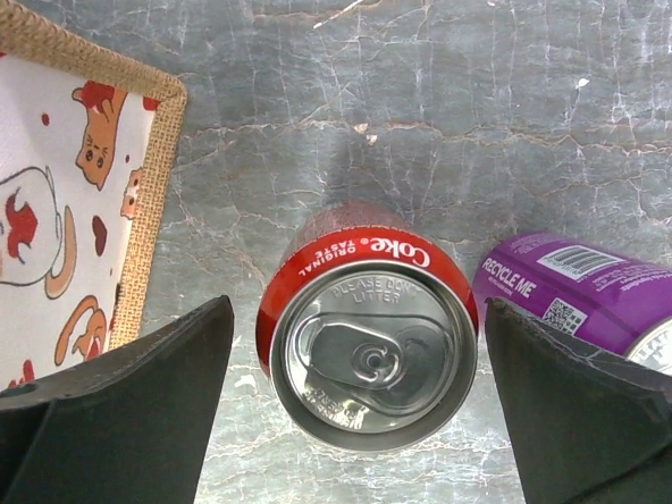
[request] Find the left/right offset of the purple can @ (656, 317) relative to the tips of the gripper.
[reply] right by 8.3cm
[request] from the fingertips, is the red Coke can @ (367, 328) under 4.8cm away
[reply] yes
